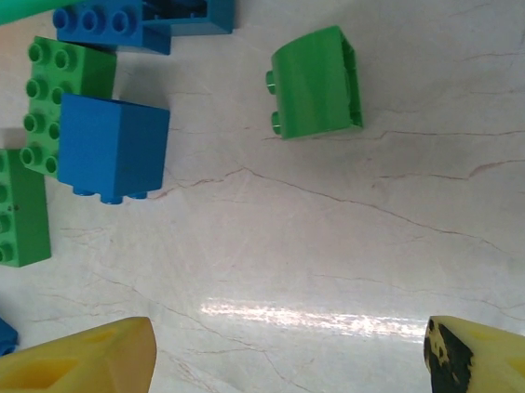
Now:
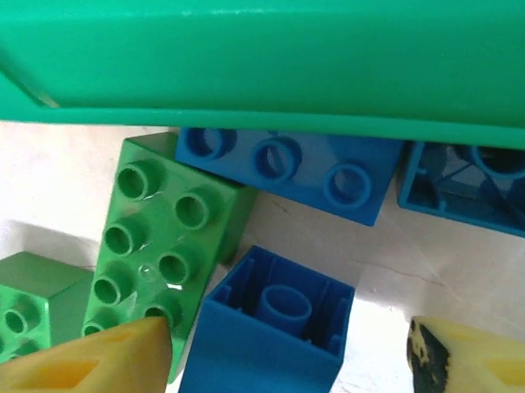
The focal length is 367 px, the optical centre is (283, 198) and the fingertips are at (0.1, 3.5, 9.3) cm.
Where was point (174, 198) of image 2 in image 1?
[53, 54]
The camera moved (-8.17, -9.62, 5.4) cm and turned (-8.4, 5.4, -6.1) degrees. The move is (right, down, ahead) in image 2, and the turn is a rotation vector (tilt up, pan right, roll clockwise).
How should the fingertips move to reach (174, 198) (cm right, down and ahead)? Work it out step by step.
In image 1: (53, 54)
Lens distortion: small
Without the rotation = (53, 54) rotated by (8.4, -5.4, 6.1) degrees = (2, -56)
Parallax in y = -56 - 198 = -254 px
Pixels from centre = -56 - 198 = -254 px
Depth = (focal length · move down - pixels from centre · move ahead) / parallax = (367 · (-9.62) - (-254) · 5.4) / (-254) = (-3530.54 - (-1371.6)) / (-254) = -2158.94 / (-254) = 8.5 cm
Right of the camera = (x - centre x) · depth / focal length = (174 - 283) · 8.5 / 367 = -2.5 cm
Down from the camera = (y - centre y) · depth / focal length = (198 - 198) · 8.5 / 367 = 0.0 cm
From the fingertips = (right, down, depth) - fingertips = (-2.5, 0.0, 8.5) - (0.1, 3.5, 9.3) = (-2.6, -3.5, -0.8) cm
Would the fingertips close on that exact spot? no
